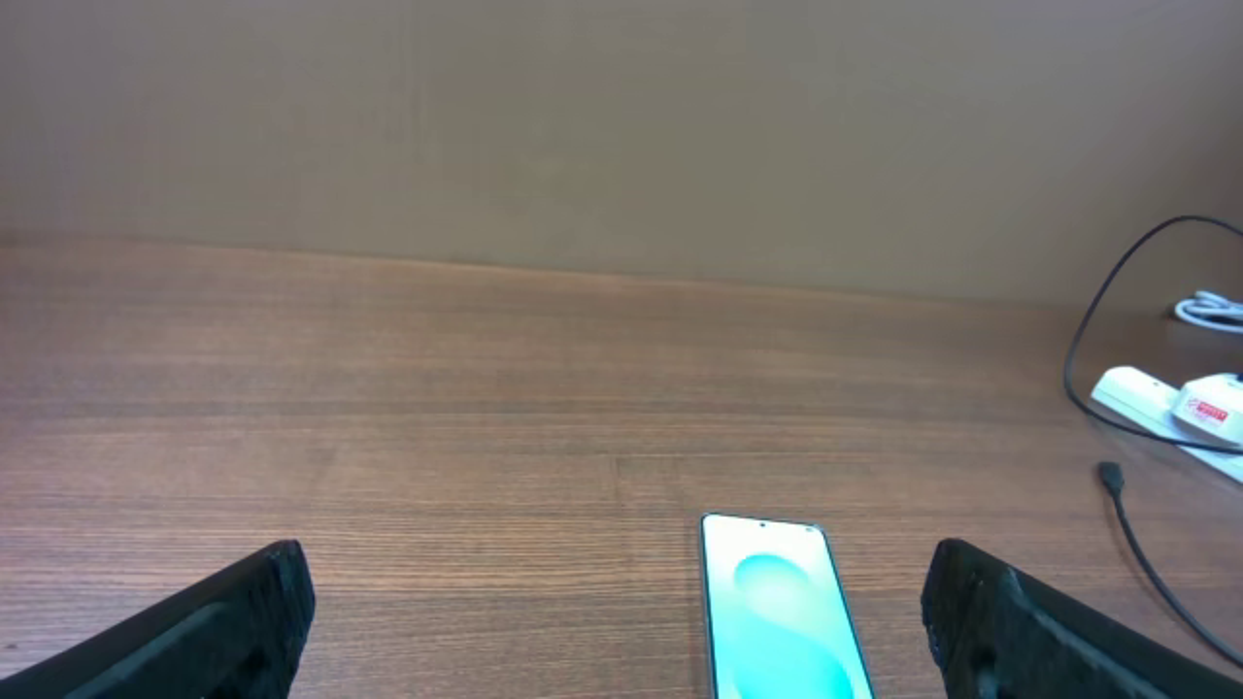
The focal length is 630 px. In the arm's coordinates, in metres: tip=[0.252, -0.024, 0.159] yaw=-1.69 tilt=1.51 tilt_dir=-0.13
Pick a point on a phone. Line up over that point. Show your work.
Phone: at (783, 641)
Going straight down, the gripper lands: below the picture
Error right in the picture ≈ 0.098 m
Error up in the picture ≈ 0.117 m
Picture right, in the arm's axes = (cos(yaw), sin(yaw)) = (cos(-1.69), sin(-1.69)) = (-0.119, -0.993)
Picture up, in the arm's axes = (-sin(yaw), cos(yaw)) = (0.993, -0.119)
Move = error right · picture right + error up · picture up = 0.098 · (-0.119, -0.993) + 0.117 · (0.993, -0.119) = (0.105, -0.111) m
Goal = tip + move = (0.252, -0.024) + (0.105, -0.111) = (0.357, -0.135) m
Length of the move = √(0.105² + (-0.111)²) = 0.153 m
Lined up to begin with (within 0.02 m)? 0.153 ≥ 0.02, so no
